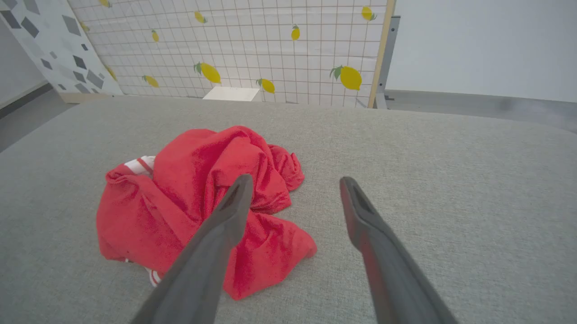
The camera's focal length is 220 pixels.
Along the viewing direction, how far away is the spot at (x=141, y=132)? Looks like 14.6 in.
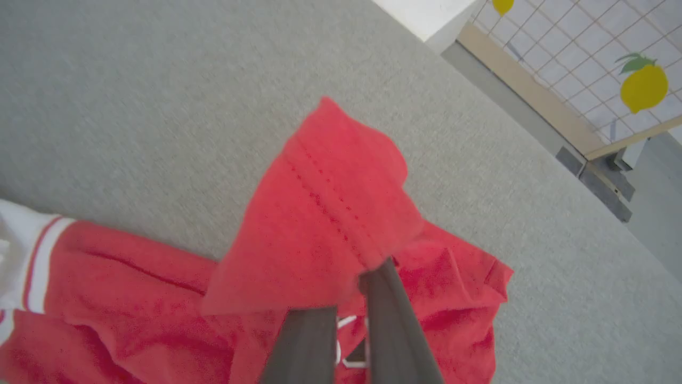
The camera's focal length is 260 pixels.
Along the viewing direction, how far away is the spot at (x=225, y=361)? Looks like 5.3 in.
